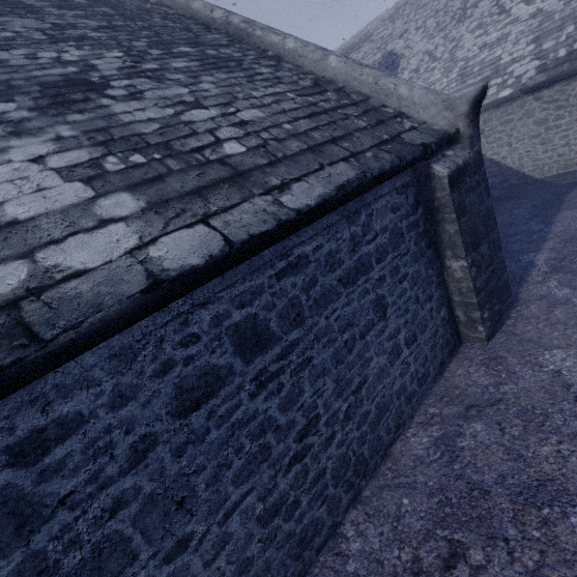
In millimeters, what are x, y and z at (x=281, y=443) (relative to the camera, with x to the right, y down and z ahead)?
(-60, 1310, 2785)

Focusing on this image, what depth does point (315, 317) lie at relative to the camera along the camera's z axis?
3059 mm

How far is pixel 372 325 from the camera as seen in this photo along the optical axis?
3590mm

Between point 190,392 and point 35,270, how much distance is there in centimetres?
119

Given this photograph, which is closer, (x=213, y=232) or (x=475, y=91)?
(x=213, y=232)

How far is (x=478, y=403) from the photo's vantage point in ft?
12.7

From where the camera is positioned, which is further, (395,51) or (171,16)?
(395,51)

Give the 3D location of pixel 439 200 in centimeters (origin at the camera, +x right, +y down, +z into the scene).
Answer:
(192, -111, 419)

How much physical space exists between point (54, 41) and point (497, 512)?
7087 mm

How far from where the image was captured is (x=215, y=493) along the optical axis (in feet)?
7.89

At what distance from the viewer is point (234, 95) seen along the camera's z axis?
4096mm

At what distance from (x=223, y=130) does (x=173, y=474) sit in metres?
3.16

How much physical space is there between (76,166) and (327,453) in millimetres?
3299

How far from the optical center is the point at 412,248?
4127 mm

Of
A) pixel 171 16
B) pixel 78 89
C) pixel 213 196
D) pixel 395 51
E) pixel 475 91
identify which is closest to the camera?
pixel 213 196

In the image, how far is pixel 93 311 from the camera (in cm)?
180

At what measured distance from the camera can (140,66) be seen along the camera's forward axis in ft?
13.8

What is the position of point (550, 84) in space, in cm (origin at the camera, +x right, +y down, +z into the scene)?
(789, -614, 994)

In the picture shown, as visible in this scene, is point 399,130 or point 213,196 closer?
point 213,196

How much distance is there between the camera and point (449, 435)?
3626 millimetres

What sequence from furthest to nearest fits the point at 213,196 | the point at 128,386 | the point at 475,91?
the point at 475,91
the point at 213,196
the point at 128,386

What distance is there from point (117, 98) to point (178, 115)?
0.68 meters

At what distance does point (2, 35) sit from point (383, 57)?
16.9 m
